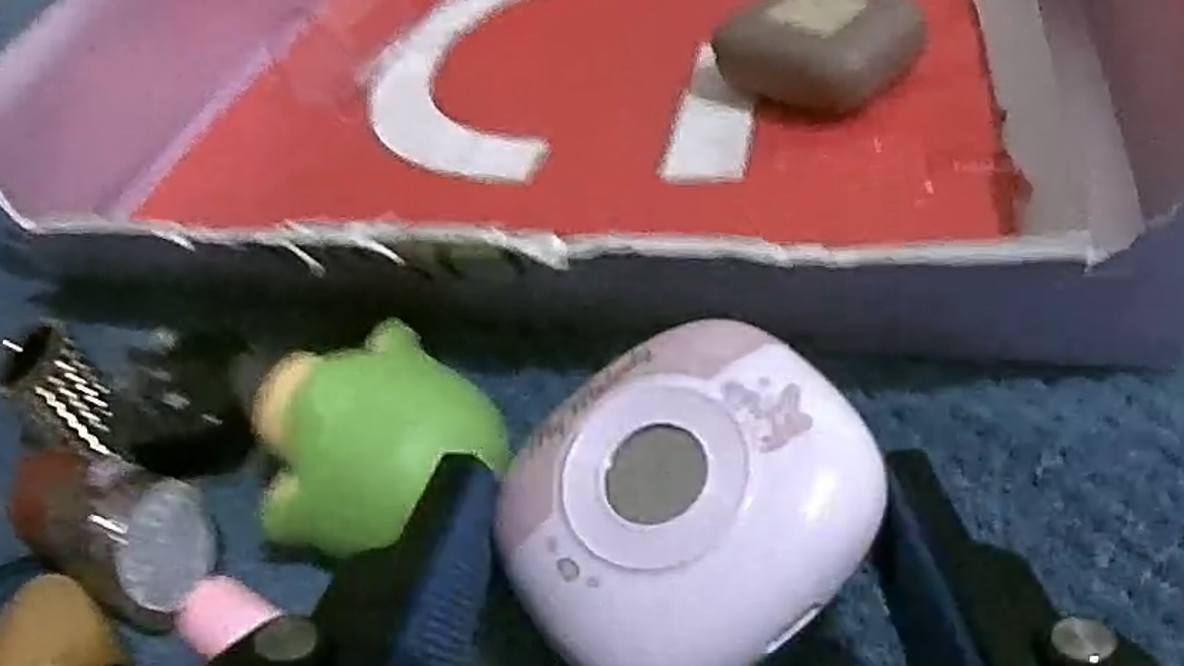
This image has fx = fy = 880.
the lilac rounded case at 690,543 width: 0.05 m
